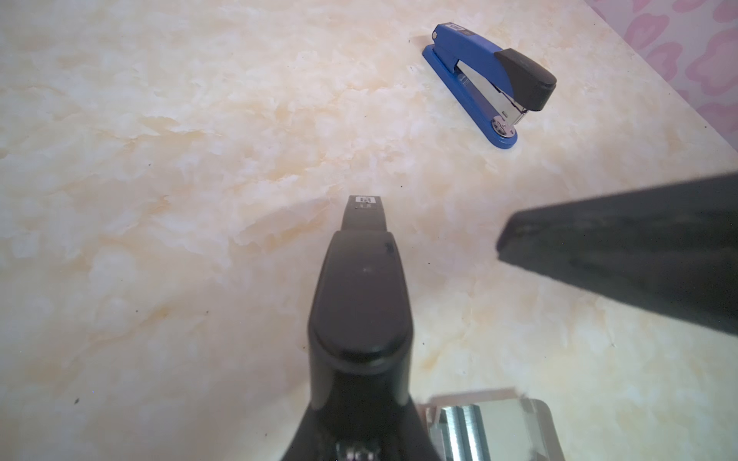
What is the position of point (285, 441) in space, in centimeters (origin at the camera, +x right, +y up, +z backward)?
(-4.3, -11.6, -15.1)

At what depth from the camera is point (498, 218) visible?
0.25m

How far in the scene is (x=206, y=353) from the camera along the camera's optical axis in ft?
0.52

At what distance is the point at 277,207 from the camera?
0.674ft

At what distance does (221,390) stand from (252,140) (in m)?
0.18

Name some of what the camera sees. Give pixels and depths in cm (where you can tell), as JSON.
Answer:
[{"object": "table", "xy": [160, 160], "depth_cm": 20.0}, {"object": "black stapler", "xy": [359, 295]}]

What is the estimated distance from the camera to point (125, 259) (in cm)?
17.0

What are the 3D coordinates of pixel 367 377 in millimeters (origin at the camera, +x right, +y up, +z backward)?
(2, -29, -54)

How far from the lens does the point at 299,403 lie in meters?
0.16

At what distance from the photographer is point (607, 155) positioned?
1.056 ft

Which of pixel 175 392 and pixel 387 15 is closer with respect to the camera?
pixel 175 392

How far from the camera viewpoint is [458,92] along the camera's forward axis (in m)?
0.30

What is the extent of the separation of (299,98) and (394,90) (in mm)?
106

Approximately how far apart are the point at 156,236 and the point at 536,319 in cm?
29.8

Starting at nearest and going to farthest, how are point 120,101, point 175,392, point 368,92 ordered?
point 175,392
point 120,101
point 368,92

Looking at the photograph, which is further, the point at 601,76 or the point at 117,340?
the point at 601,76

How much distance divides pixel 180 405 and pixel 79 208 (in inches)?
5.62

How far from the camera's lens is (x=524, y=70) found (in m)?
0.24
